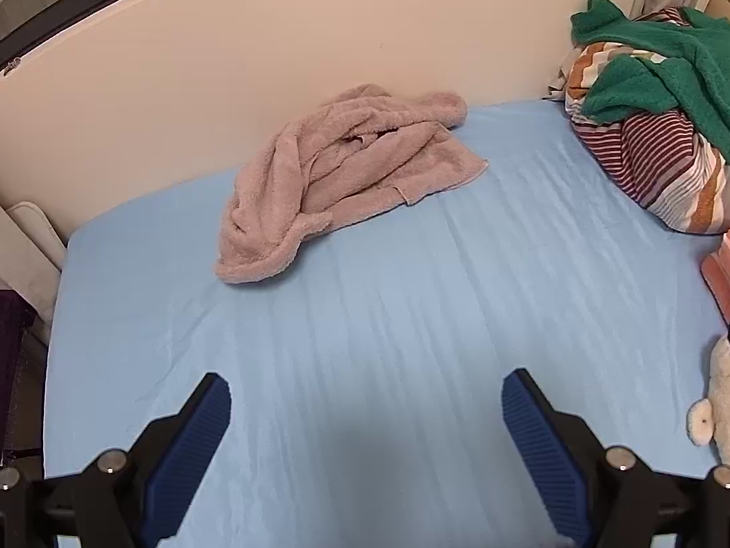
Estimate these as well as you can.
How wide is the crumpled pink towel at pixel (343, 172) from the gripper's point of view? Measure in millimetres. Around 237 millimetres across.
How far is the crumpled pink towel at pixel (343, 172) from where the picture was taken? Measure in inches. It's about 30.6 inches away.
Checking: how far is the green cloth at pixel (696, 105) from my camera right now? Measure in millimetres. The green cloth at pixel (696, 105) sits about 566 millimetres away.
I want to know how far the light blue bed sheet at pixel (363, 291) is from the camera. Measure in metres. Around 0.718 metres.
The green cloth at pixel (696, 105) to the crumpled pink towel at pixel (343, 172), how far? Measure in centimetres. My estimate is 75.5 centimetres.
